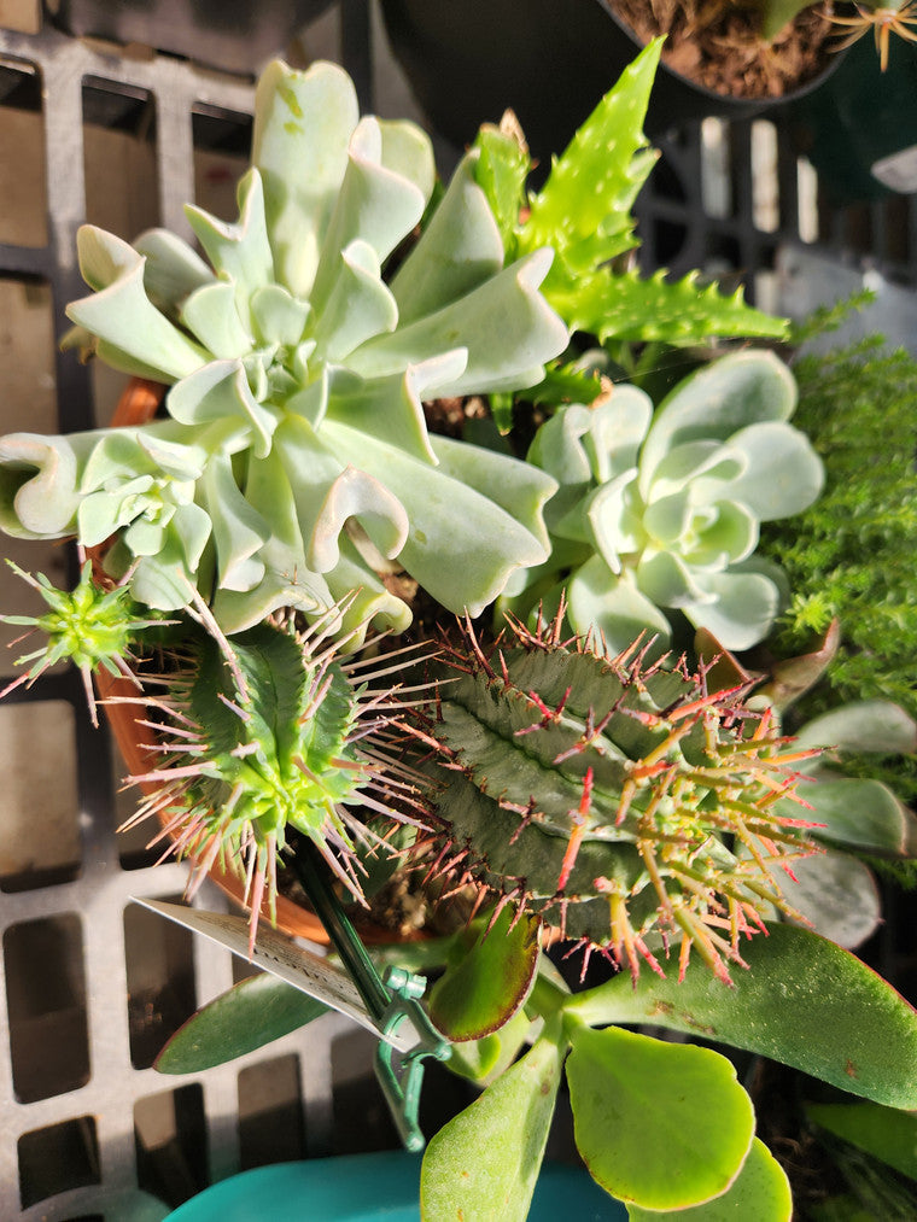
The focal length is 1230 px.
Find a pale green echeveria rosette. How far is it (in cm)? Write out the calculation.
Position in the image: (671, 504)
Edges: (568, 618), (792, 375)
Span in the image = √((792 - 568)² + (618 - 375)²) = 330 px
True span ≈ 7.7 cm
Depth = focal length · true span / span in the image = 1230 · 7.7 / 330 = 28.7 cm
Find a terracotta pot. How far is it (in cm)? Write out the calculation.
Position in the image: (145, 740)
Edges: (115, 411), (296, 935)
Span in the image = √((296 - 115)² + (935 - 411)²) = 554 px
True span ≈ 11.9 cm
Depth = focal length · true span / span in the image = 1230 · 11.9 / 554 = 26.4 cm
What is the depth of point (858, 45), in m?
0.335
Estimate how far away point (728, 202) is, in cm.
37.1
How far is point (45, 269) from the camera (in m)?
0.279
